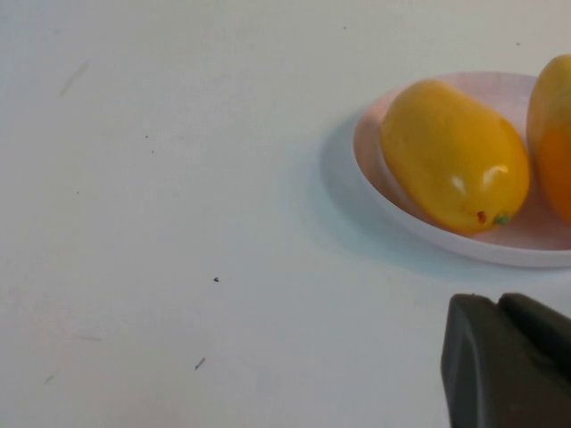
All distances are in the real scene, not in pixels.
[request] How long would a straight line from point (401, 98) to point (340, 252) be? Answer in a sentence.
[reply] The distance from point (401, 98) to point (340, 252) is 9.9 centimeters.
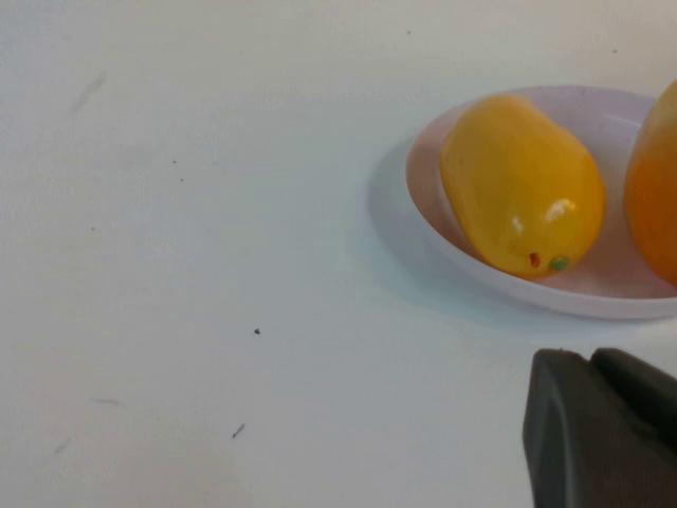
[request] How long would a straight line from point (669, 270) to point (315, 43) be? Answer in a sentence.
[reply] The distance from point (669, 270) to point (315, 43) is 32.8 centimeters.
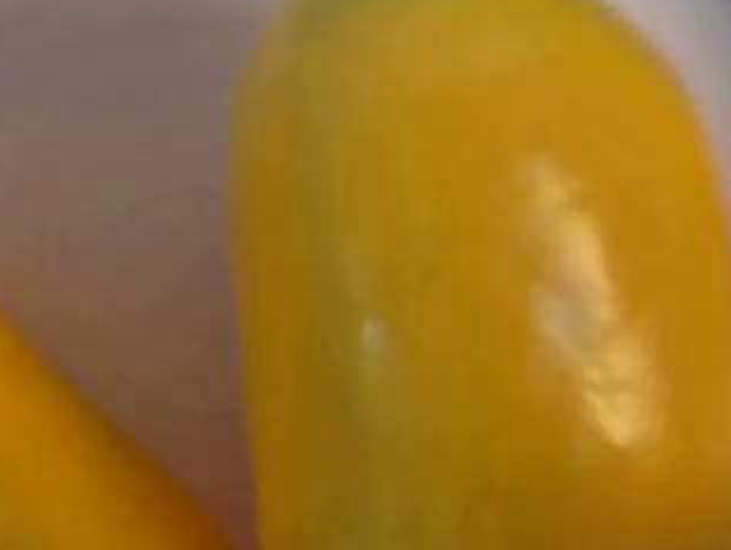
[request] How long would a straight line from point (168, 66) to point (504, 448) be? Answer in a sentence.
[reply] The distance from point (168, 66) to point (504, 448) is 8.2 centimeters.
